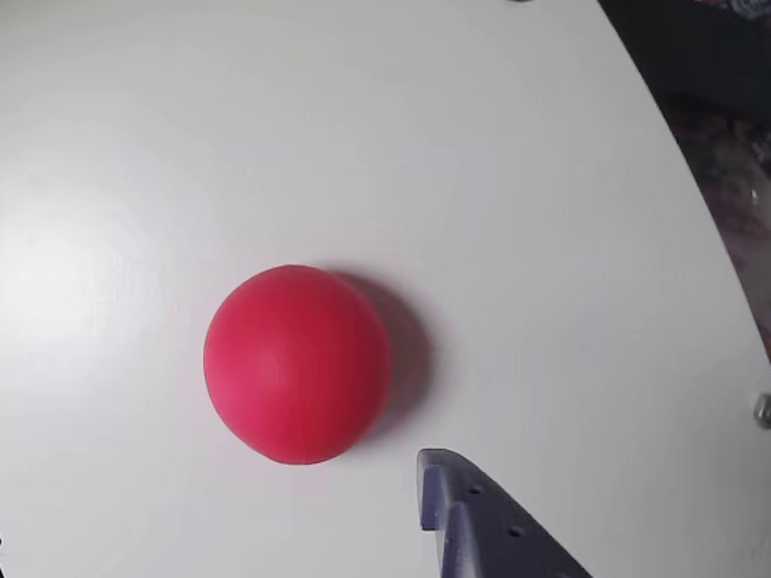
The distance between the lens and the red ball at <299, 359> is 23.2 cm.
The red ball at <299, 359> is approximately 5.9 cm in width.
